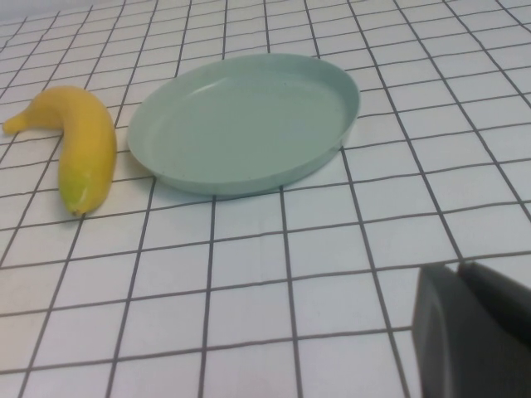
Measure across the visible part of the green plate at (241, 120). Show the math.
True size ≈ 17.4 cm
Edges: (131, 152), (360, 99)
Apparent size = √((360 − 131)² + (152 − 99)²) = 235 px
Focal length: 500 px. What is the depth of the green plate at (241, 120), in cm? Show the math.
Depth = focal length × true size ÷ apparent size = 500 × 17.4 ÷ 235 = 37.0 cm
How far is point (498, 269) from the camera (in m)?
0.26
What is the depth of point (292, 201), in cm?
32.3
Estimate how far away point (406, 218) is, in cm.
29.7
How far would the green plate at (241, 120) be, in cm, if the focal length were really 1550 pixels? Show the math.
Depth = focal length × true size ÷ apparent size = 1550 × 17.4 ÷ 235 = 114.8 cm
